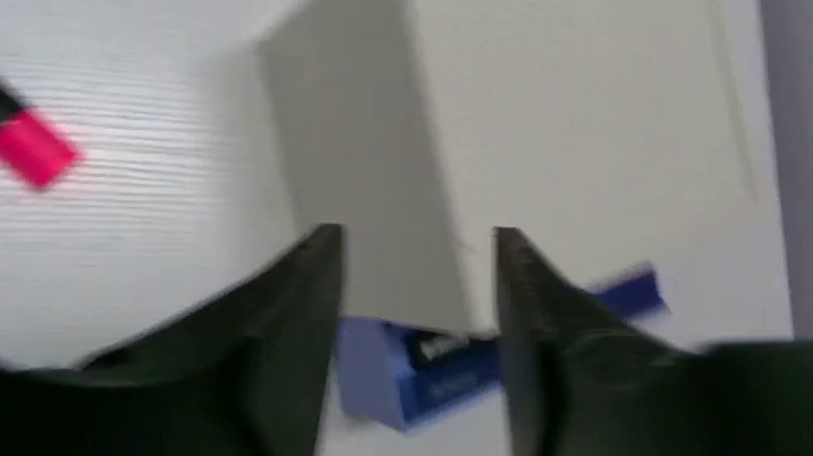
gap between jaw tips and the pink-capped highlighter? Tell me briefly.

Measured from the fingertips, the pink-capped highlighter is 10.1 inches away.

